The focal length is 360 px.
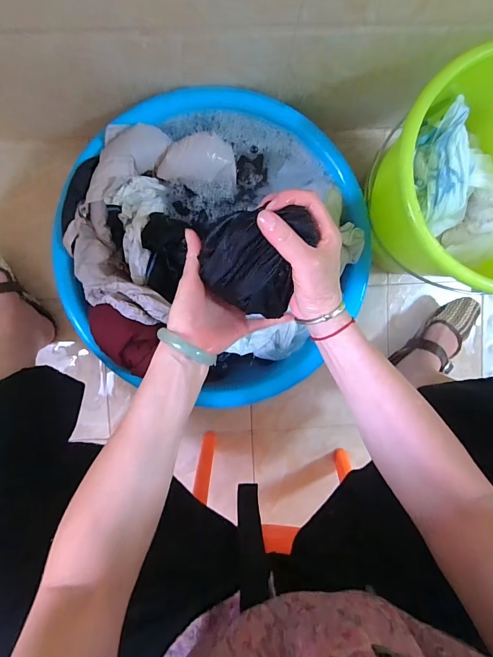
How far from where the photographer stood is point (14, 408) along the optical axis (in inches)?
19.75

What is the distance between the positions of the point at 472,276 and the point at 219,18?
1.437 ft

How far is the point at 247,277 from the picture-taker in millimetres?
344

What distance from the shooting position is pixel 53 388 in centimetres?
56.2

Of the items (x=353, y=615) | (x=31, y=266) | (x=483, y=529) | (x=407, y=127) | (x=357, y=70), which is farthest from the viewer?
(x=31, y=266)

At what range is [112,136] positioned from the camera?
0.527 m

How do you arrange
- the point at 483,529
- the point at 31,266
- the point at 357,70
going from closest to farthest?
the point at 483,529 → the point at 357,70 → the point at 31,266

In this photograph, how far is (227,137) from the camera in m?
0.556

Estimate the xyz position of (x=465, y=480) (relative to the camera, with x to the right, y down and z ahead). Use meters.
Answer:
(0.184, 0.126, 0.306)

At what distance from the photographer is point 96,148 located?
53.1 cm

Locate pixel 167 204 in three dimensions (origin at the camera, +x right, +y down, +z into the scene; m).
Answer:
(-0.128, -0.202, 0.570)

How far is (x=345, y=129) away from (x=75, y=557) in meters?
0.763

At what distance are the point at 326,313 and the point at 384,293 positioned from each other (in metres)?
0.468

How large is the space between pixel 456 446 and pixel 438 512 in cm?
6.0

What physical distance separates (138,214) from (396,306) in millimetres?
542

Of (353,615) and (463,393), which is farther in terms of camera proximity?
(463,393)

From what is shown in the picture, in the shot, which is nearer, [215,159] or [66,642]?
[66,642]

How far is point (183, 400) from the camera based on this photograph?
0.350 metres

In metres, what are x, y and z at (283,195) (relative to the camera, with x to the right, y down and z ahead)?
(0.034, -0.124, 0.325)

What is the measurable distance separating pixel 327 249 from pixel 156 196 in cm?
35.3

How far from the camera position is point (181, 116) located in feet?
1.827

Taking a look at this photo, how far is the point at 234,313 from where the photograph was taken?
1.380 feet
